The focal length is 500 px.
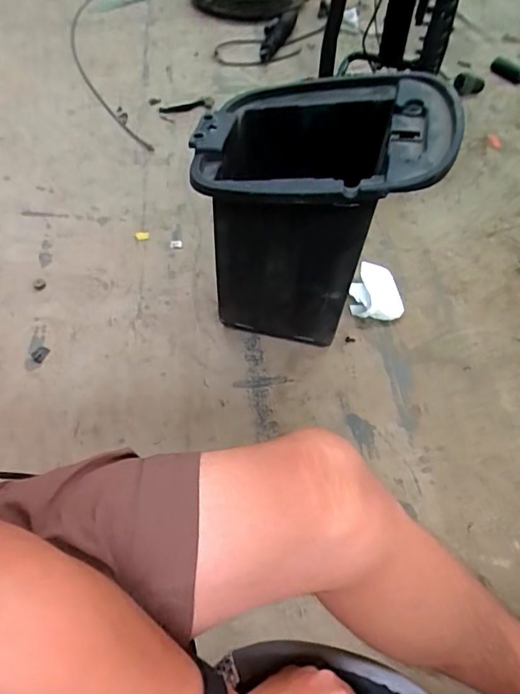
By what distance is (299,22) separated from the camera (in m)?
1.534

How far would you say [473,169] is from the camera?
1103 mm

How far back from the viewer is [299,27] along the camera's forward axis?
1533 mm

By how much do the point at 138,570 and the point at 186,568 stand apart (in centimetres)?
3.1

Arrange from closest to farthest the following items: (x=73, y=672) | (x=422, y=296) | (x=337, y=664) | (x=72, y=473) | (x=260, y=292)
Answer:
(x=73, y=672), (x=72, y=473), (x=337, y=664), (x=260, y=292), (x=422, y=296)

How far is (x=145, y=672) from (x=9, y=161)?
1.056 m

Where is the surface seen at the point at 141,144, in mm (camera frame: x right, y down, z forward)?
(-265, -452, 1110)

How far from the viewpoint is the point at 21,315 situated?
0.841 metres

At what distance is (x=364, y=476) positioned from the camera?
380 millimetres

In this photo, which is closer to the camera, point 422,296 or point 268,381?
point 268,381

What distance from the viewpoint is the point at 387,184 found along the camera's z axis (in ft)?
1.658

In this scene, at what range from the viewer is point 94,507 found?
342 millimetres

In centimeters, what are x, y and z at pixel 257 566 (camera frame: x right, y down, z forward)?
(-0.2, 15.2, 34.5)

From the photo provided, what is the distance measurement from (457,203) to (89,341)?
2.576 feet

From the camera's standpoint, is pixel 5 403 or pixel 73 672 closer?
pixel 73 672

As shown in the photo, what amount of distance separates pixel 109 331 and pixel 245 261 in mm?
289

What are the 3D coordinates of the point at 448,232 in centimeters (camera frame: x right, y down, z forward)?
(37.5, -22.7, 98.8)

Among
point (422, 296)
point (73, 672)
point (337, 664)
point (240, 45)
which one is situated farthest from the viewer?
point (240, 45)

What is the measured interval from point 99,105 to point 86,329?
0.663 metres

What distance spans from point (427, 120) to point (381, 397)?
387 millimetres

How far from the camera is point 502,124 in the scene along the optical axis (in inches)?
47.89

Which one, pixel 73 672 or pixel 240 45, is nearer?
pixel 73 672

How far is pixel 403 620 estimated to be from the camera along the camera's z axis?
404 mm
